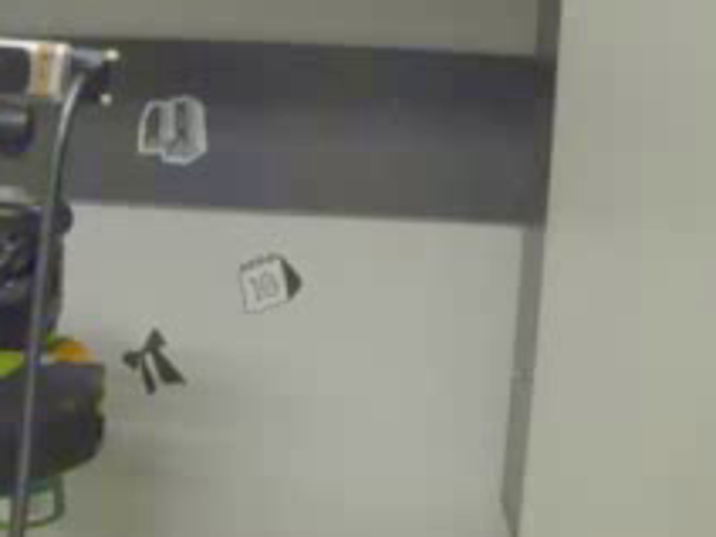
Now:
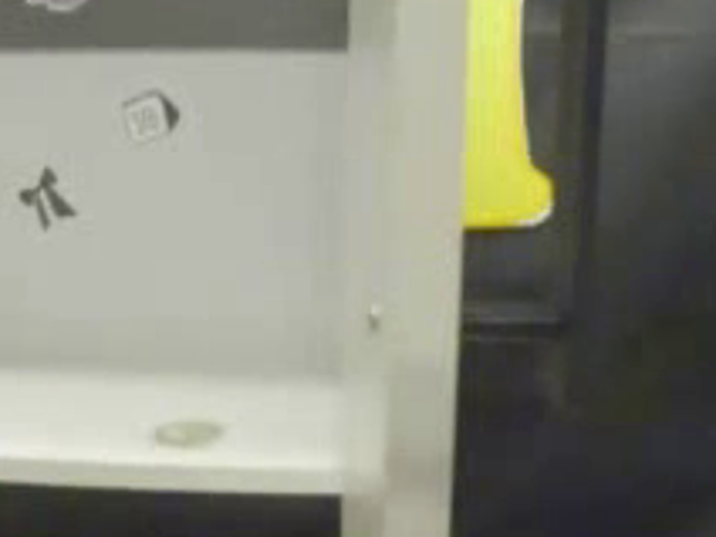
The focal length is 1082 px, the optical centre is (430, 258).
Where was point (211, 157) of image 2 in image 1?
[333, 331]
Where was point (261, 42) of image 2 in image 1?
[389, 208]
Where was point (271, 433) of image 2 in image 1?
out of view
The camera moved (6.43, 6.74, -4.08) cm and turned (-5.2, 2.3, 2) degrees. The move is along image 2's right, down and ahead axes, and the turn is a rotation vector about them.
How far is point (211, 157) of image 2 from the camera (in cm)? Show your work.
In image 1: (333, 331)
Lens distortion: too large to triangulate
Depth ≈ 71.7 cm
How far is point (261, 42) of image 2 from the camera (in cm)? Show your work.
In image 1: (389, 208)
Lens distortion: too large to triangulate
Depth ≈ 70.0 cm
